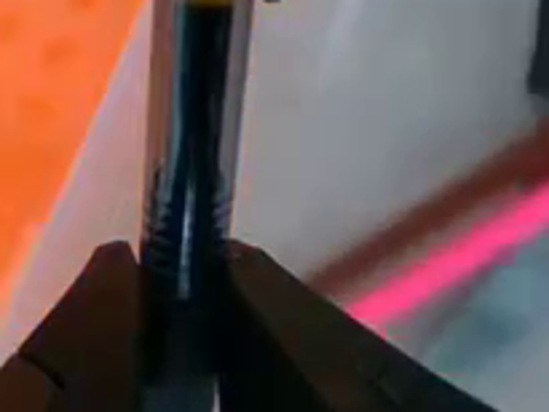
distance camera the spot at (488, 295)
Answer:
approx. 7.9 in
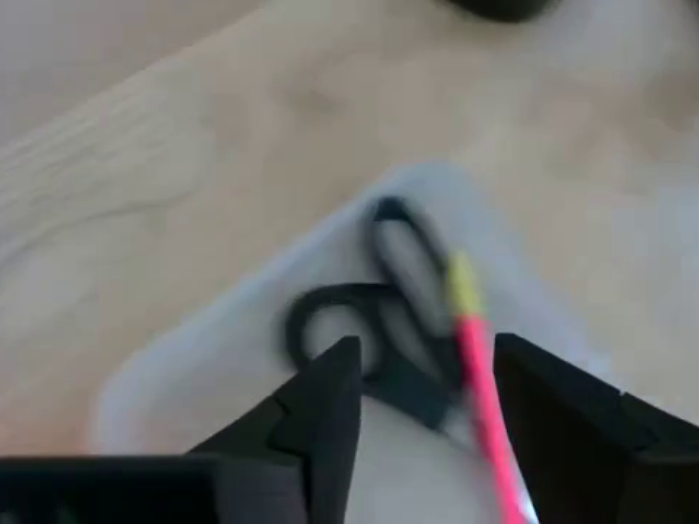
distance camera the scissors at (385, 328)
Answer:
approx. 6.7 in
